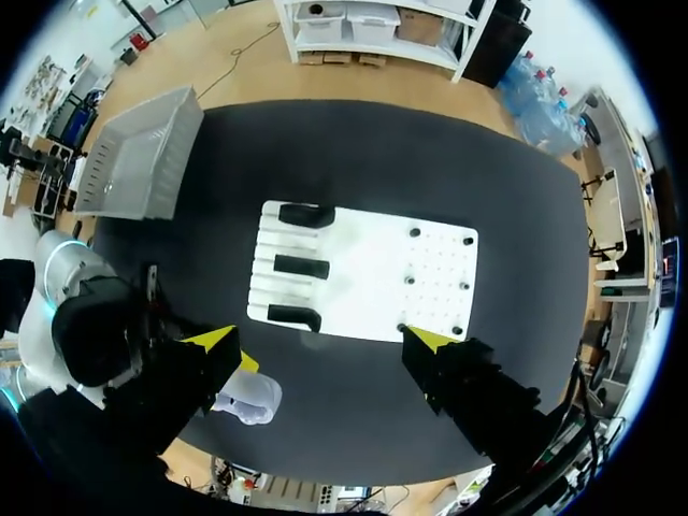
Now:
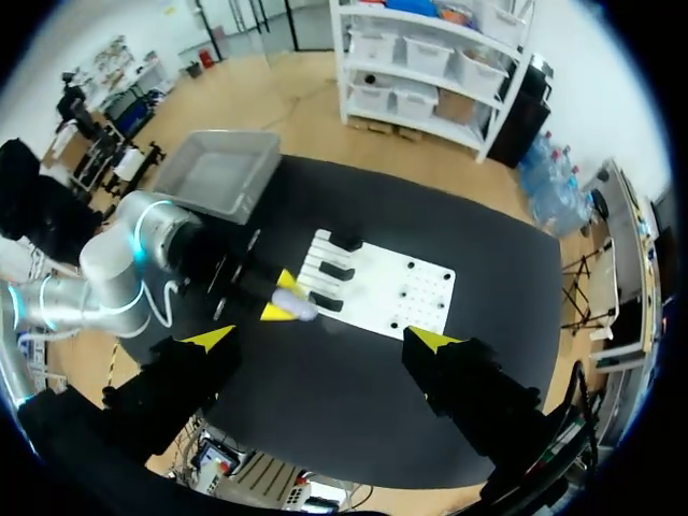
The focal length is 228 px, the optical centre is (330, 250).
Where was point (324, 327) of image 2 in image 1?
[304, 343]
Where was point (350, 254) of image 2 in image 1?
[319, 231]
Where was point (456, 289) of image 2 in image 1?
[481, 259]
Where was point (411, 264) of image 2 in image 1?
[415, 231]
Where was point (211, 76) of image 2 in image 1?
[147, 57]
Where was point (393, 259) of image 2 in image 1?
[388, 227]
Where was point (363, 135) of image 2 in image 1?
[319, 70]
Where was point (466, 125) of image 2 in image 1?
[435, 45]
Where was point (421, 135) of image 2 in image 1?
[386, 60]
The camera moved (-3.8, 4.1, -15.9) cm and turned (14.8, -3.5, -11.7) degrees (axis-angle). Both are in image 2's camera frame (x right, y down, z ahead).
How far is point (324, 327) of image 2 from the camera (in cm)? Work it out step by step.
Same point in image 1: (304, 343)
Lens distortion: small
Without the rotation = (304, 343) rotated by (-14.8, 3.5, 11.7) degrees = (288, 413)
Shift in y = 413 − 327 = 86 px
Pixels from centre = 413 − 250 = 163 px
Depth = (focal length × move down − pixels from centre × move ahead) ÷ shift = (228 × 4.1 − 163 × (-15.9)) ÷ 86 = (934.8 − (-2591.7)) ÷ 86 = 3526.5 ÷ 86 = 41.0 cm
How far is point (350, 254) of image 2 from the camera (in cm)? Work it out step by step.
Same point in image 1: (319, 231)
Lens distortion: small
Without the rotation = (319, 231) rotated by (-14.8, 3.5, 11.7) degrees = (331, 290)
Shift in y = 290 − 254 = 36 px
Pixels from centre = 290 − 250 = 40 px
Depth = (focal length × move down − pixels from centre × move ahead) ÷ shift = (228 × 4.1 − 40 × (-15.9)) ÷ 36 = (934.8 − (-636)) ÷ 36 = 1570.8 ÷ 36 = 43.6 cm
